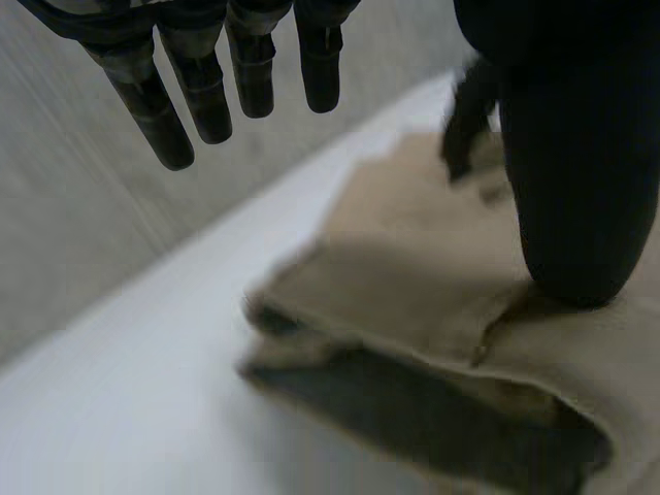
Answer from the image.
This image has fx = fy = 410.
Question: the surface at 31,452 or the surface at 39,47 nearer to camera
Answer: the surface at 31,452

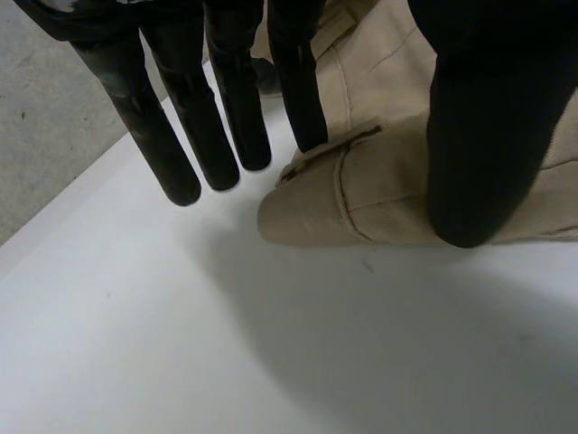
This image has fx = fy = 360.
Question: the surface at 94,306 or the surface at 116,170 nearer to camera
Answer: the surface at 94,306

